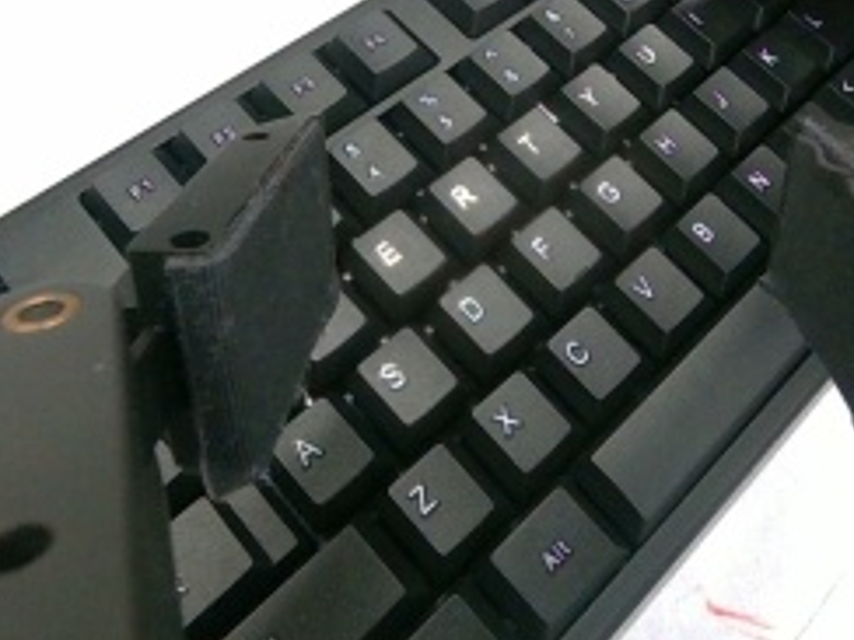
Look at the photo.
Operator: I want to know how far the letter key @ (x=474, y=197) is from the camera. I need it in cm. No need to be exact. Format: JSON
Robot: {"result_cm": 15}
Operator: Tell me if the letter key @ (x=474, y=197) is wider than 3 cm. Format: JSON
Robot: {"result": false}
